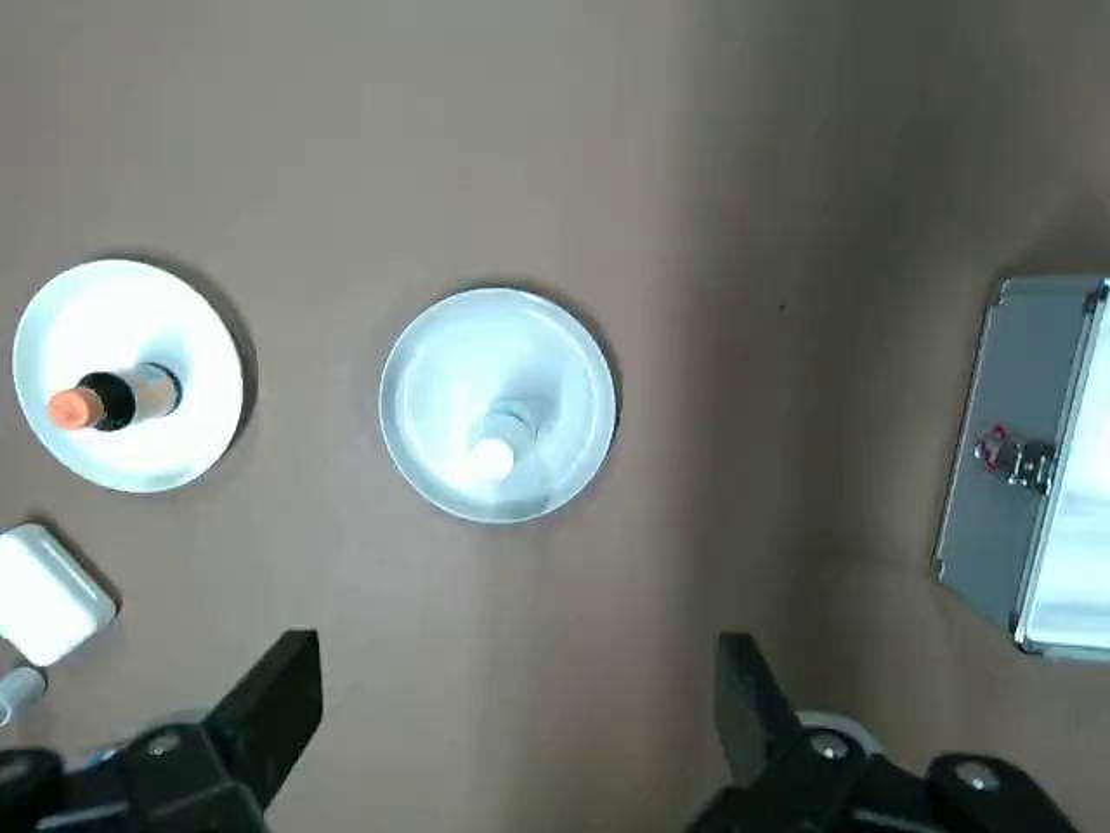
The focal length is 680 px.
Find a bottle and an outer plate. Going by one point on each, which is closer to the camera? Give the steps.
Bottle: pixel (113, 400), depth ≈ 47.2 cm
Outer plate: pixel (110, 313), depth ≈ 52.7 cm
Depths: 47.2 < 52.7
Closer to the camera: bottle
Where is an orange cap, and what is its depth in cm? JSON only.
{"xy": [75, 408], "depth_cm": 44.9}
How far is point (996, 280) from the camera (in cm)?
51.2
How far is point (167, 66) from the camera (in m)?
0.500
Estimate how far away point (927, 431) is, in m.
0.536
